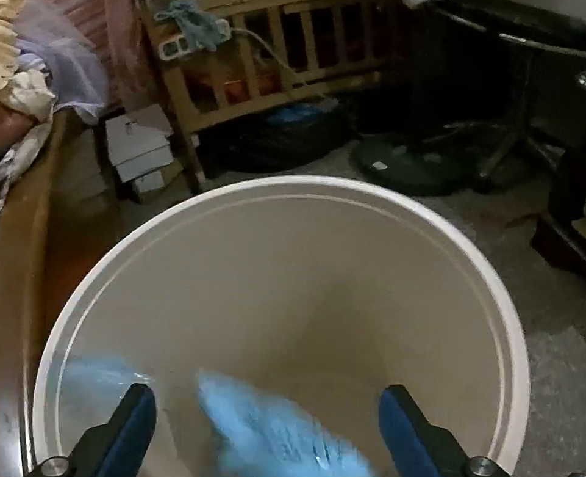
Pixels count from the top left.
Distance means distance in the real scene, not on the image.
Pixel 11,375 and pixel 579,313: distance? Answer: About 36.7 inches.
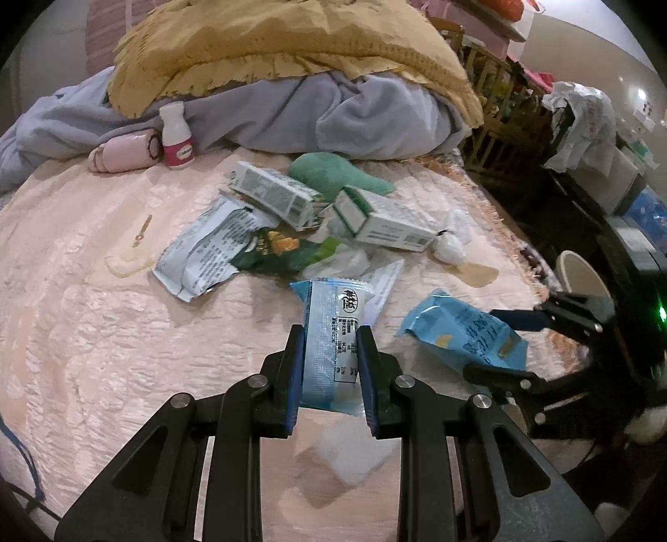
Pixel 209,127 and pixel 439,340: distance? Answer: About 16.1 inches.
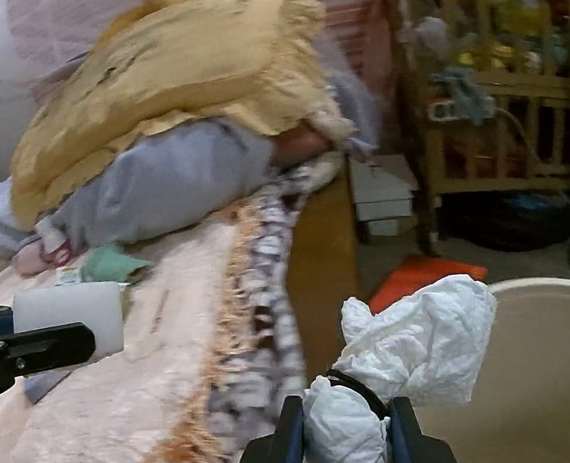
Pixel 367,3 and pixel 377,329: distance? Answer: About 60.9 inches.
